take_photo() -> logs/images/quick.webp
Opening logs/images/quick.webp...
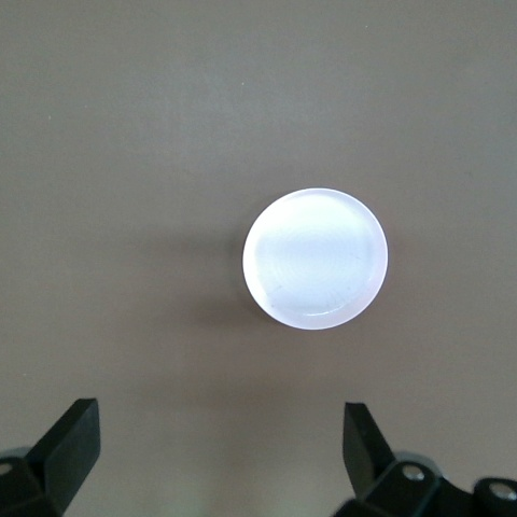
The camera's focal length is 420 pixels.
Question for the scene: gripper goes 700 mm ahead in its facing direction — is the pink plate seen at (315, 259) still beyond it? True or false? false
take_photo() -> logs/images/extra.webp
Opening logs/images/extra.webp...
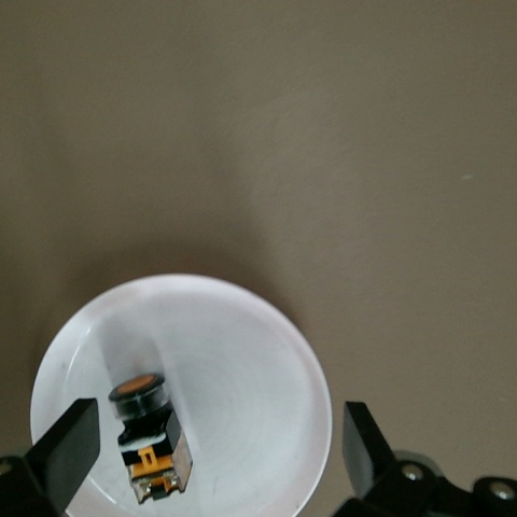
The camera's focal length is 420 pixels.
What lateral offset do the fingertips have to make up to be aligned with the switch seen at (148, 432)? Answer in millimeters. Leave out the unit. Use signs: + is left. 48
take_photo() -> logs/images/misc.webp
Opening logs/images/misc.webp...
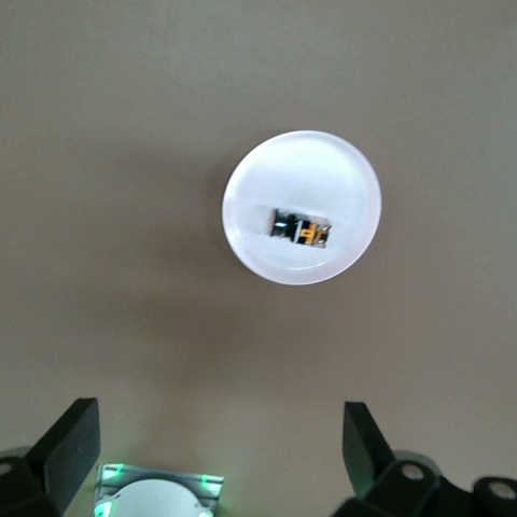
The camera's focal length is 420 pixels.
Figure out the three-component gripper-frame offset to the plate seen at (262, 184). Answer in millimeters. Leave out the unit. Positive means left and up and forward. -25, 109, 335
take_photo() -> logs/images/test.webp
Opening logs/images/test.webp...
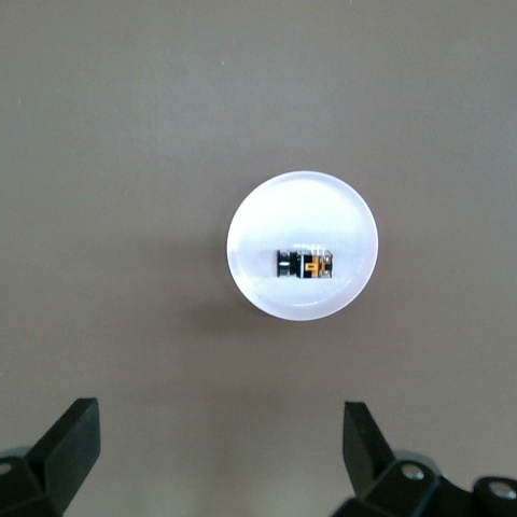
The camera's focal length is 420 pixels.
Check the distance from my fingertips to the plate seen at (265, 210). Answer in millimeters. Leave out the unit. 366
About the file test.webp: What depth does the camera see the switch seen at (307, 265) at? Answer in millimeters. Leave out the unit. 494
